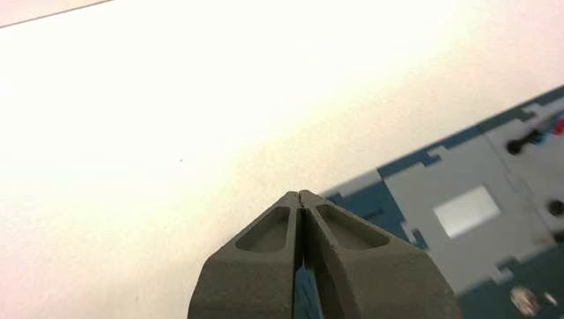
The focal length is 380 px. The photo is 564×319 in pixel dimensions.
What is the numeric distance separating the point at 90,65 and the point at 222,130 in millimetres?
177

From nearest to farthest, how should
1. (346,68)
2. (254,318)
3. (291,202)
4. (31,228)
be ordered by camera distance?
(254,318) < (291,202) < (31,228) < (346,68)

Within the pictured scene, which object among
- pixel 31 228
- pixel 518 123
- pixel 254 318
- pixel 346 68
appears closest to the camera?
pixel 254 318

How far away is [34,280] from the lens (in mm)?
361

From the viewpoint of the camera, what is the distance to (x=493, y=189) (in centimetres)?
31.2

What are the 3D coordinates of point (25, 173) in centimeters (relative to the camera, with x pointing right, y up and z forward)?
(-26.8, -1.5, 39.3)

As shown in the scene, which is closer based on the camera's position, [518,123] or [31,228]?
[518,123]

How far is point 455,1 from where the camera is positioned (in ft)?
1.567

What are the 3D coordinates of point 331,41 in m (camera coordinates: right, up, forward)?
(0.059, 0.141, 0.453)

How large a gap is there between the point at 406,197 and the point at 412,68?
201 millimetres

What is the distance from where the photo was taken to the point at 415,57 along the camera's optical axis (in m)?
0.450

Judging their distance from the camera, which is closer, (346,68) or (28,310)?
(28,310)

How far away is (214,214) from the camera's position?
386 mm

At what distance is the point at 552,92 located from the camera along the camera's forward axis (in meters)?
0.342

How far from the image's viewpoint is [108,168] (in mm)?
397

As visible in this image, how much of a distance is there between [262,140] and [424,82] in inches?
7.86

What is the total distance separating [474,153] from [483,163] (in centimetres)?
1.1

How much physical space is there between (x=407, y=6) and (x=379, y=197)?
28.9 centimetres

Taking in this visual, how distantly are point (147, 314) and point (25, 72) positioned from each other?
308mm

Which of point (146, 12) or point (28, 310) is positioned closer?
point (28, 310)

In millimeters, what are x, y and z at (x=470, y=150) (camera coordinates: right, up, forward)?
(157, 8, 321)

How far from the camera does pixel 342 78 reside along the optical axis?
1.437ft

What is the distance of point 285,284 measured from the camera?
0.250 ft
